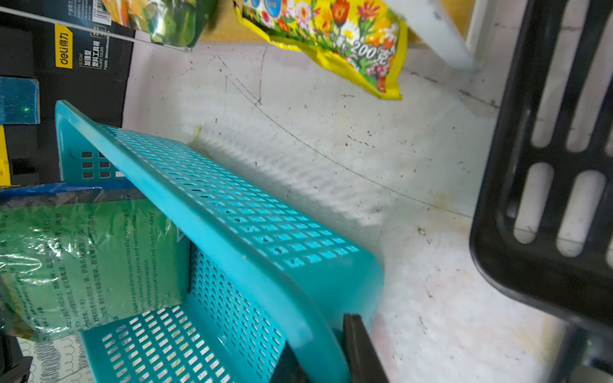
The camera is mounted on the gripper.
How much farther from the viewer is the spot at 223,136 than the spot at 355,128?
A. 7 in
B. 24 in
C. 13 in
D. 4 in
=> D. 4 in
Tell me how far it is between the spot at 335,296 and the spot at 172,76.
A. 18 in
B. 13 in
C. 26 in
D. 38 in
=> B. 13 in
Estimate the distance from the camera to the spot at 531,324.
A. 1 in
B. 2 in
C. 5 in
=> C. 5 in
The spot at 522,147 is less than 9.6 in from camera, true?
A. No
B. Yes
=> B. Yes
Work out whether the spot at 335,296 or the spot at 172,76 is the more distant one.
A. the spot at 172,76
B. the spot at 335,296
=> A. the spot at 172,76
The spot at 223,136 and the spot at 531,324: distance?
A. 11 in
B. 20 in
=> A. 11 in
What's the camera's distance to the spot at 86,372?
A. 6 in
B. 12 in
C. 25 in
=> C. 25 in
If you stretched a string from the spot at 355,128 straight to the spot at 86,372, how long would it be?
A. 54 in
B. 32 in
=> B. 32 in
